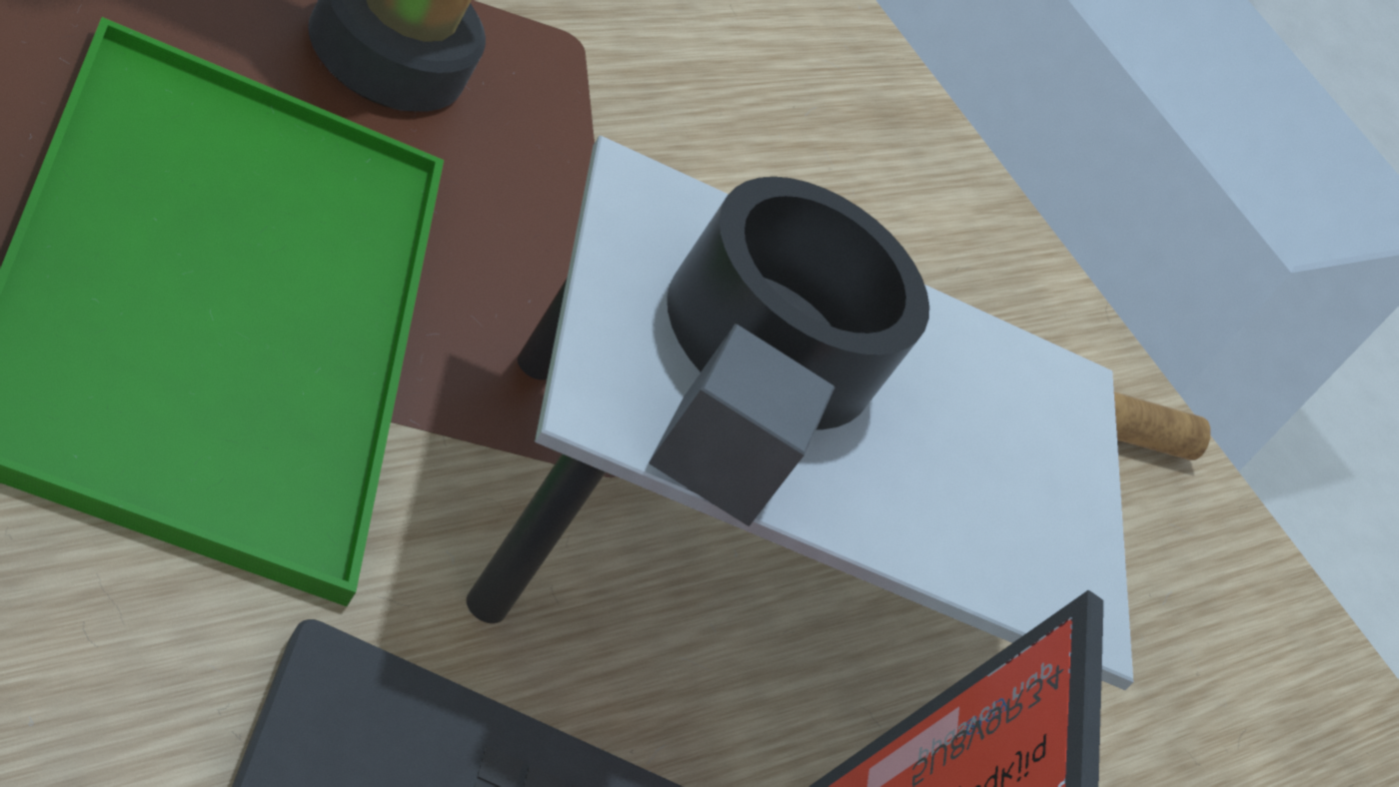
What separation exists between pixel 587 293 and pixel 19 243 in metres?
0.242

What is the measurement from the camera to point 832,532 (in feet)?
3.108

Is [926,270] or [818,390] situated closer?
[818,390]

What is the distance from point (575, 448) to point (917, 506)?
15.6 centimetres

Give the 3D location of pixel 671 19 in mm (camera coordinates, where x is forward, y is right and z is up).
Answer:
(1368, -16, 215)

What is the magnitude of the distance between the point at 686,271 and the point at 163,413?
224mm

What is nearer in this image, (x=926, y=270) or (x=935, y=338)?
(x=935, y=338)

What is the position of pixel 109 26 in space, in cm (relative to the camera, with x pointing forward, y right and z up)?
(112.1, -27.7, 17.2)

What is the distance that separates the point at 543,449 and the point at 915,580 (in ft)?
0.692

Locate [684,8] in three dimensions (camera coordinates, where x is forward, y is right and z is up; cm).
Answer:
(138.2, -0.9, 22.3)

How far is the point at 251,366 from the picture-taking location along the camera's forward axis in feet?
3.374

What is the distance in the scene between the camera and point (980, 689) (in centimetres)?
89.4

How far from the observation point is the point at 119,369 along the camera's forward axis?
992 millimetres

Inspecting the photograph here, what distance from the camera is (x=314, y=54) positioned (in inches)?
47.02

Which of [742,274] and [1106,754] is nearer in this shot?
[742,274]

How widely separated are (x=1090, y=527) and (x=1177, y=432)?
0.926ft

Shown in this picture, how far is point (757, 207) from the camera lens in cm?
99.1

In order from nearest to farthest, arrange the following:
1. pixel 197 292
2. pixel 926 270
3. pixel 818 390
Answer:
pixel 818 390, pixel 197 292, pixel 926 270

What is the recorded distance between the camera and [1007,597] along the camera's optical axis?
3.187 ft

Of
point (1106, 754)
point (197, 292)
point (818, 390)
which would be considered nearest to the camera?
point (818, 390)

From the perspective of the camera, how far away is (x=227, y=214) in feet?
3.556

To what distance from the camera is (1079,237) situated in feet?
7.518

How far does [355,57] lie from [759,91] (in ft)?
0.912
